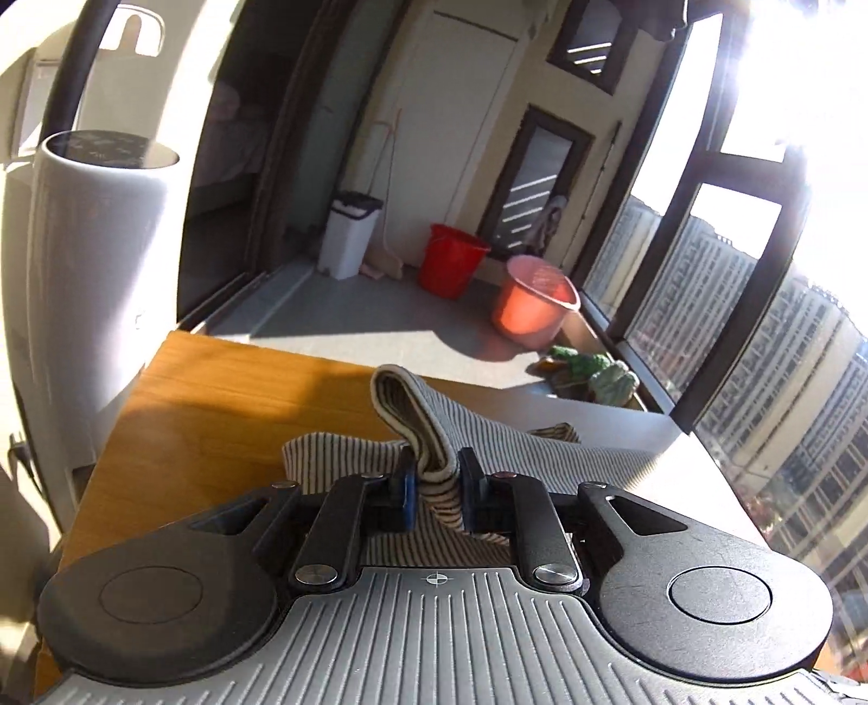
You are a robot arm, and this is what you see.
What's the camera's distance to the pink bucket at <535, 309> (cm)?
190 cm
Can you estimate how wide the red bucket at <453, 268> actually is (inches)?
11 in
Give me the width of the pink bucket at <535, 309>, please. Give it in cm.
35 cm
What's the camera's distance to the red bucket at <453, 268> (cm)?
207 cm
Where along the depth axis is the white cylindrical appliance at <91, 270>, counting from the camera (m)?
0.16 m
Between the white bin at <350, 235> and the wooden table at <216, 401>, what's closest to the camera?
The wooden table
